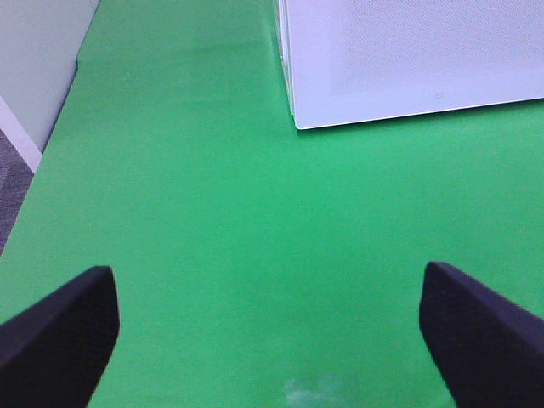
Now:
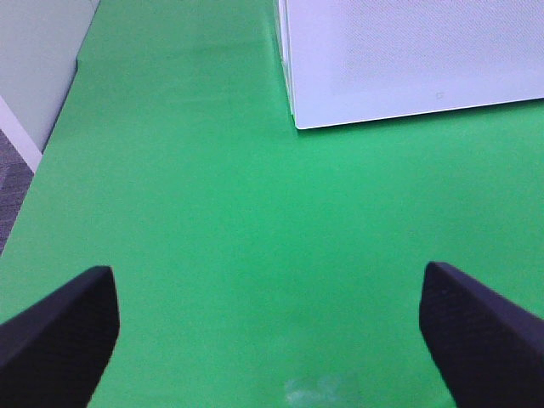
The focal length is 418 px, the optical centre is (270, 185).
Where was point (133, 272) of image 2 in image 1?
[133, 272]
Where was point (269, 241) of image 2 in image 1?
[270, 242]
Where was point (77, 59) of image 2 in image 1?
[77, 59]
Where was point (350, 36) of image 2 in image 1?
[350, 37]
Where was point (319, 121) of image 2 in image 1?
[319, 122]
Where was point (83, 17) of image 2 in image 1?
[83, 17]
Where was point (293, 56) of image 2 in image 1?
[293, 56]
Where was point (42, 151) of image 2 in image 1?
[42, 152]
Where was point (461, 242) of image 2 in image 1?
[462, 242]
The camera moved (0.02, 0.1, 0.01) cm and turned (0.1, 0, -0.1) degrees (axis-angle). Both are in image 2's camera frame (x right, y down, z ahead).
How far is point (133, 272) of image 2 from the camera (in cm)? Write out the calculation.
Match in image 1: (133, 272)
Lens distortion: small
Corrected for the turn = (133, 272) rotated by (-0.1, 0, 0.1) degrees = (133, 273)
Parallax in y = 273 - 272 = 1 px, too small to triangulate
Estimated depth ≈ 43.5 cm
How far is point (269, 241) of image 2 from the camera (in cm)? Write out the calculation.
Match in image 1: (270, 242)
Lens distortion: small
Corrected for the turn = (270, 242) rotated by (-0.1, 0, 0.1) degrees = (270, 243)
Parallax in y = 243 - 241 = 2 px, too small to triangulate
Estimated depth ≈ 44.2 cm
